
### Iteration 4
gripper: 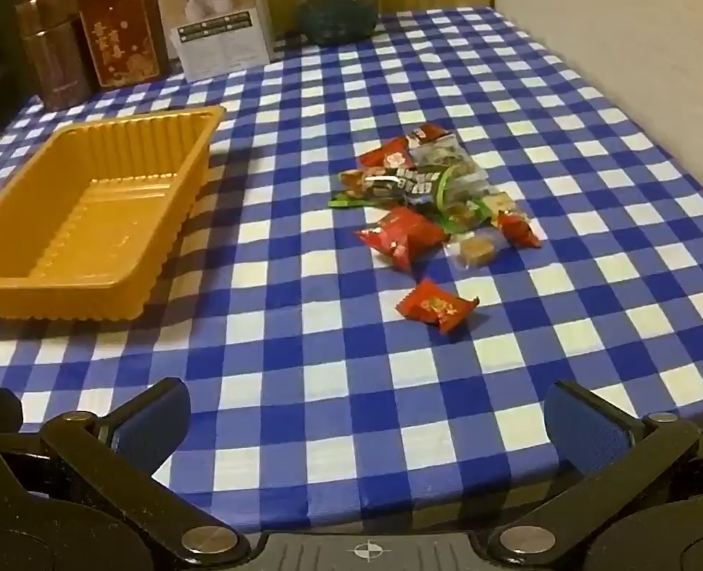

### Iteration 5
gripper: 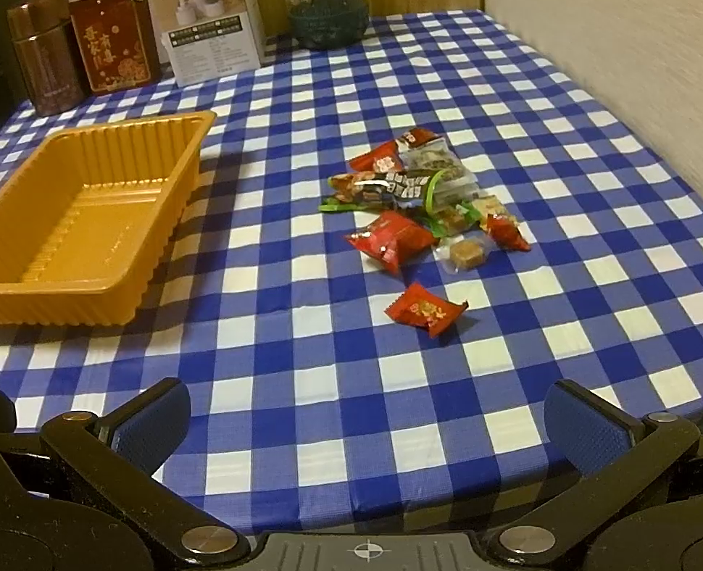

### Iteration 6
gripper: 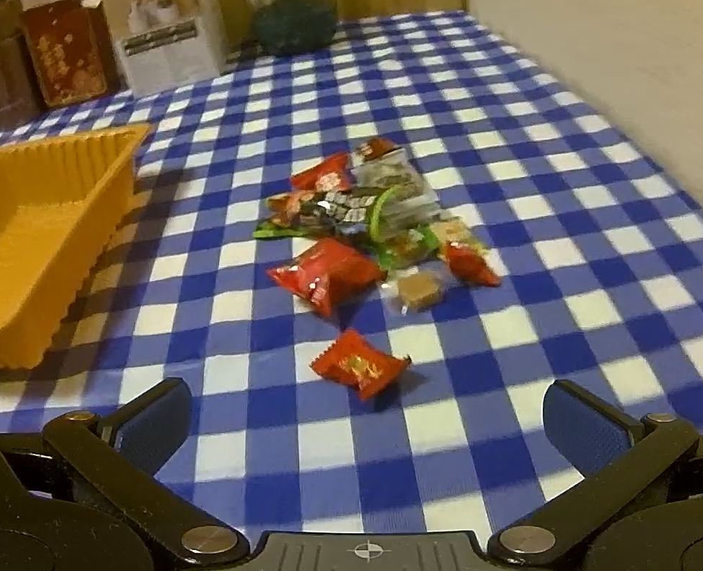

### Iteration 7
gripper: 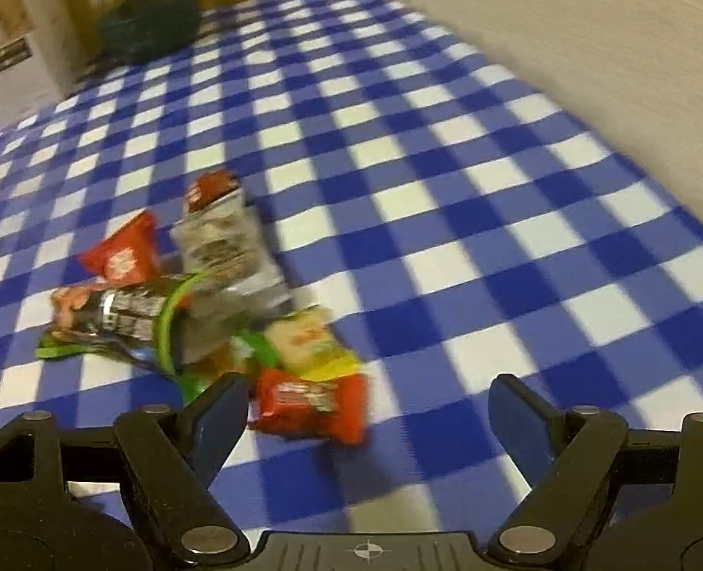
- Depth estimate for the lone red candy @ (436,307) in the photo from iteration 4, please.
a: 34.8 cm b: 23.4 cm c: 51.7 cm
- a
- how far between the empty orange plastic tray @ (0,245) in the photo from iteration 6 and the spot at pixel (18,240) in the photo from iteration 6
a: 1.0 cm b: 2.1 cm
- b
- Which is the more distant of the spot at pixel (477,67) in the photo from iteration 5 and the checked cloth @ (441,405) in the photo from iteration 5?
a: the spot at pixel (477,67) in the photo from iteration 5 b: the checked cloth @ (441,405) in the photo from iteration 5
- a
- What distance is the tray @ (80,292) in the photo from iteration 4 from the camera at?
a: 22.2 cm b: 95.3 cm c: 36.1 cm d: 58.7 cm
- c
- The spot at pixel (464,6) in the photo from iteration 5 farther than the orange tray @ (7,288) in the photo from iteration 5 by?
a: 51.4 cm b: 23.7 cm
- a
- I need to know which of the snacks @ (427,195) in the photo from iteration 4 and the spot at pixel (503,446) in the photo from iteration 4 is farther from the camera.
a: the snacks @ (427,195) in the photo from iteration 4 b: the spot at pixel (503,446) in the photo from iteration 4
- a
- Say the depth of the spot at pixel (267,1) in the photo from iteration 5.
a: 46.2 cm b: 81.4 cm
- b
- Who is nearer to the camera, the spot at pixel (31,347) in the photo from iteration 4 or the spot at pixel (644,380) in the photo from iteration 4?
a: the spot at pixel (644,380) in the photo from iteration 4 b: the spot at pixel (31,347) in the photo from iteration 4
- a
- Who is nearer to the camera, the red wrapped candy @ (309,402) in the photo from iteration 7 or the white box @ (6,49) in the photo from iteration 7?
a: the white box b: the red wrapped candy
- b
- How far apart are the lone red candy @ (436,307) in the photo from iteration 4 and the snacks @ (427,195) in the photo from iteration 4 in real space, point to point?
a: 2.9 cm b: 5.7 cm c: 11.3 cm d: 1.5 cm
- c
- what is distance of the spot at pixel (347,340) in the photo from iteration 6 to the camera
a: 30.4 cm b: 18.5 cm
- a
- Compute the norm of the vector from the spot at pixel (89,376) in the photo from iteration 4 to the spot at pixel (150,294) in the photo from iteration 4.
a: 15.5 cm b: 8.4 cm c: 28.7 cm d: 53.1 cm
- b
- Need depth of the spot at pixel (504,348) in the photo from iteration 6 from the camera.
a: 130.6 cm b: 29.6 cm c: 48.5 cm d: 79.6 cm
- b
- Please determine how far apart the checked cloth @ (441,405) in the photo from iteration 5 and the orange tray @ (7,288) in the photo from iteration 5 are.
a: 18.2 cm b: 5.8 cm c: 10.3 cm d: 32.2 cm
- d
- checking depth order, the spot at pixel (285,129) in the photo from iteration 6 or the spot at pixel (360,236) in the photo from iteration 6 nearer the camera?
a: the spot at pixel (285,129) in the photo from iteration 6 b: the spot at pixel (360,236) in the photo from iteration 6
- b
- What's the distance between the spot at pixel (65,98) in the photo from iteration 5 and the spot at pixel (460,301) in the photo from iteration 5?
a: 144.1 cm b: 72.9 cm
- b
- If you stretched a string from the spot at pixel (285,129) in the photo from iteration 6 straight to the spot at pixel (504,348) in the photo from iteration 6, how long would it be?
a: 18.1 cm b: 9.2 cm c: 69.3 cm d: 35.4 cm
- d
